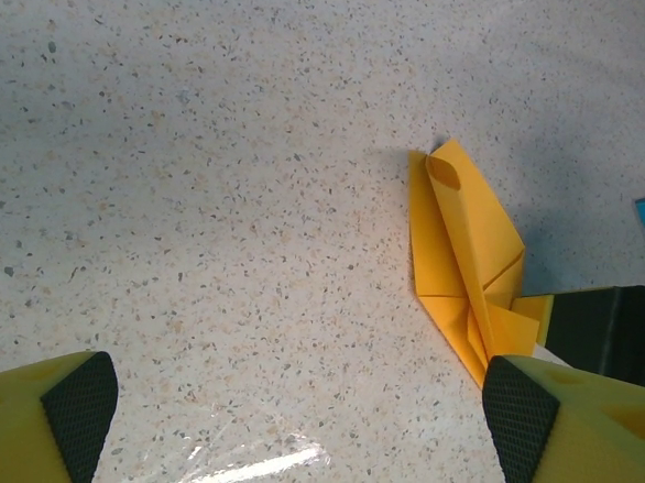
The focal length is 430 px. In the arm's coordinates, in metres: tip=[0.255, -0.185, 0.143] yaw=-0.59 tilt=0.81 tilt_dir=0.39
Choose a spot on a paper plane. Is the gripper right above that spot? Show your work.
Paper plane: at (468, 245)
Where the gripper would land: (162, 330)
Offset right in the image ≈ 0.197 m
Offset up in the image ≈ 0.050 m
Image right, in the arm's axes = (cos(yaw), sin(yaw)) = (cos(-0.59), sin(-0.59)) = (0.831, -0.556)
Image up, in the arm's axes = (-sin(yaw), cos(yaw)) = (0.556, 0.831)
Move = offset right × image right + offset up × image up = 0.197 × (0.831, -0.556) + 0.050 × (0.556, 0.831) = (0.192, -0.068) m
New position = tip + move = (0.255, -0.185) + (0.192, -0.068) = (0.447, -0.253) m
Length of the move = √(0.192² + (-0.068)²) = 0.204 m
Lined up (within 0.02 m)? 0.204 ≥ 0.02, so no
